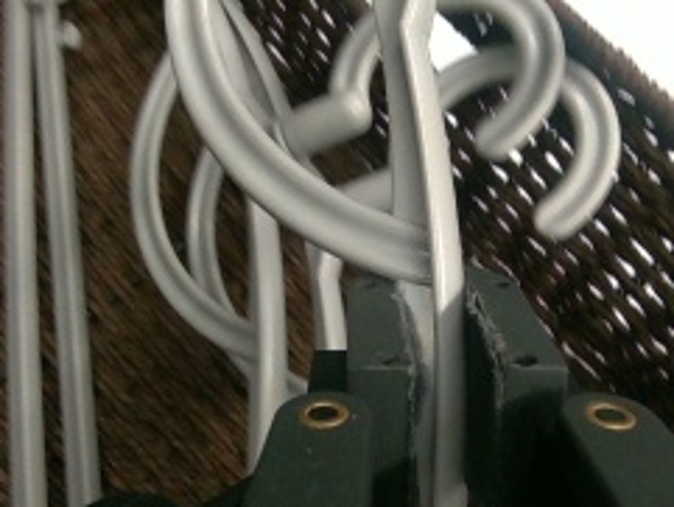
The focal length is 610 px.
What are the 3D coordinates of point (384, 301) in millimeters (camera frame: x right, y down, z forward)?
(8, 8, 95)

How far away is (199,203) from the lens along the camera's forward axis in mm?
230

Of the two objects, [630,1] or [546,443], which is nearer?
[546,443]

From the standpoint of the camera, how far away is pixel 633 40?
0.357 m

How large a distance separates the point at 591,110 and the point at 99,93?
196mm

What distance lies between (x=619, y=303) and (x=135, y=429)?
0.572 ft

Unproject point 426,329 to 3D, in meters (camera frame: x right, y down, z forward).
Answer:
(0.014, 0.012, 0.094)

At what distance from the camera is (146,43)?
27.6 centimetres

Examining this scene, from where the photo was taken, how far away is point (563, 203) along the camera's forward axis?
15.9 cm

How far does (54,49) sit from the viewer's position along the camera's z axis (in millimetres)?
257

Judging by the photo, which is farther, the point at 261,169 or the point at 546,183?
the point at 546,183

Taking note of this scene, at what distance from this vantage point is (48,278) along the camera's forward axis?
22.4cm

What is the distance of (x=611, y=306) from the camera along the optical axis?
0.704ft

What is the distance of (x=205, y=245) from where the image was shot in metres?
0.224

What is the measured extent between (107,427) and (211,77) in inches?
5.80

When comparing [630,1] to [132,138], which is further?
[630,1]

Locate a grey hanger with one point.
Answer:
[426,197]

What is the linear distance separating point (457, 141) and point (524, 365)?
158 millimetres
